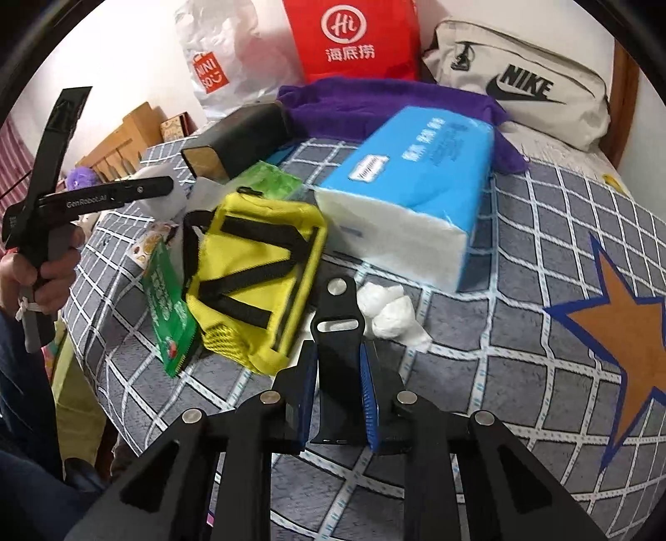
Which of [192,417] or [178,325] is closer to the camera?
[192,417]

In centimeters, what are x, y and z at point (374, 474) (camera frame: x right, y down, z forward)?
(1.6, 8.6, 9.1)

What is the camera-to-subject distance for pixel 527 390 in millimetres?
93

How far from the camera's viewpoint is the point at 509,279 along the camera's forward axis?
0.138 meters

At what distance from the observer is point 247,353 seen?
5.02 inches

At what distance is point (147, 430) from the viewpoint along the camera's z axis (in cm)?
11.7

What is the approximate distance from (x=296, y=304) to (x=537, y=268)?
166mm

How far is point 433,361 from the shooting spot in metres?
0.124

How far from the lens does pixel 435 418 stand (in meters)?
0.065

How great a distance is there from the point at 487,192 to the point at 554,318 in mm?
124

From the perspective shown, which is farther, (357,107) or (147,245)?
(357,107)

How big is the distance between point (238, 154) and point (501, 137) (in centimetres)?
28.6

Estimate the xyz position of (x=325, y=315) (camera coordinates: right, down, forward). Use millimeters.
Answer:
(-6, 16, 128)

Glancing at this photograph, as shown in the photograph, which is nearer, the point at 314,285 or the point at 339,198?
the point at 339,198

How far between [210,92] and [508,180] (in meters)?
0.579

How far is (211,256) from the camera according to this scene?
144 mm

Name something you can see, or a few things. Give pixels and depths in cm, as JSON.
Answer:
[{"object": "black strap", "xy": [337, 354], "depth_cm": 11.6}, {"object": "yellow bag", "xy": [258, 283], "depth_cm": 14.2}]

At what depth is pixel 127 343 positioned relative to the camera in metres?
0.160
